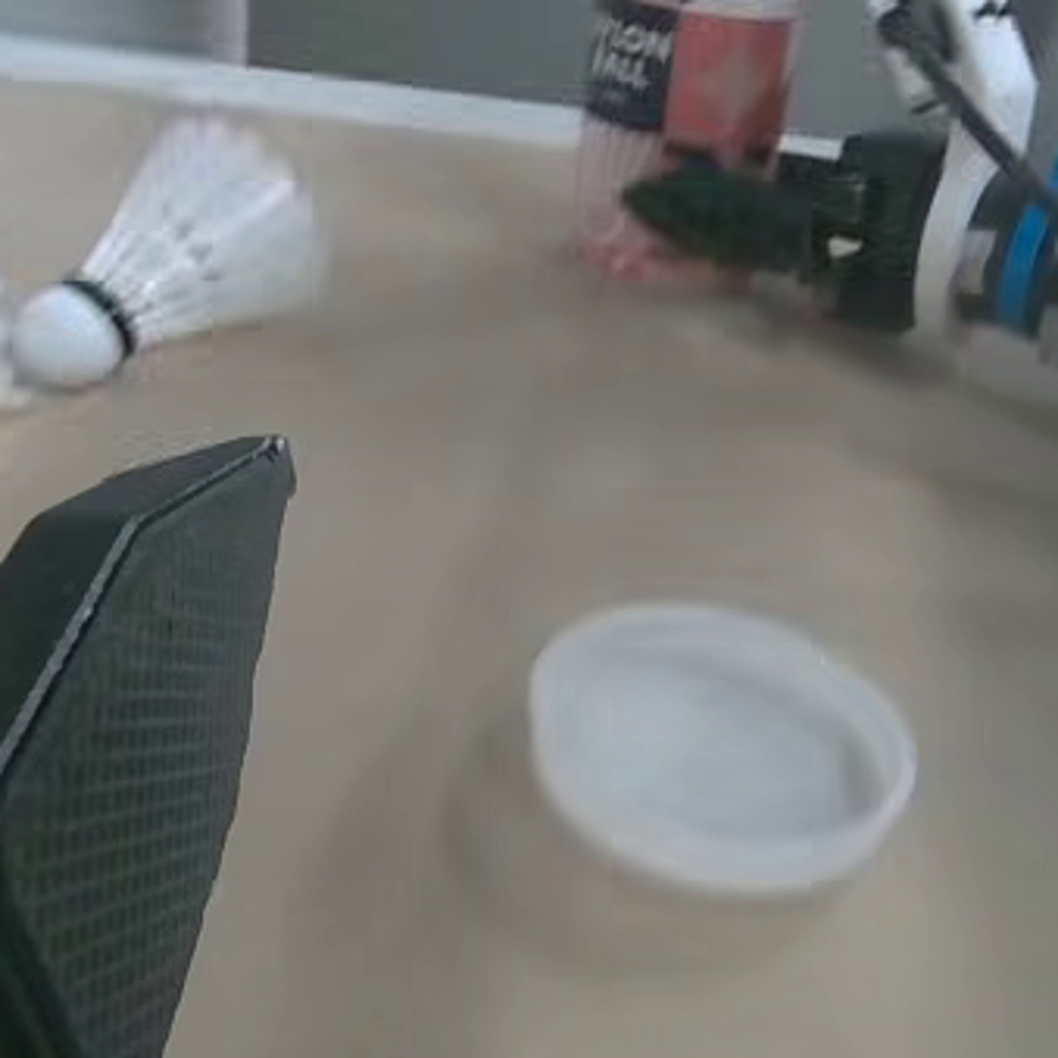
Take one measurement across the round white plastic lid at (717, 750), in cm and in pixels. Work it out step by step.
Actual span ≈ 6.9 cm
Endpoints: (535, 750), (912, 750)
Span in pixels = 912 - 535 = 377 px
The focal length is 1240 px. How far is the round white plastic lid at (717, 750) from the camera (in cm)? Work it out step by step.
Distance = focal length · actual span / span in pixels = 1240 · 6.9 / 377 = 22.7 cm
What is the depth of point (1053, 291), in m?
0.354
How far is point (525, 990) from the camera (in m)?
0.174
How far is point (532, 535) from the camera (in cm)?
28.6
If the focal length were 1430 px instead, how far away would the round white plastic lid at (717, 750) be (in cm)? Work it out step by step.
Distance = focal length · actual span / span in pixels = 1430 · 6.9 / 377 = 26.2 cm
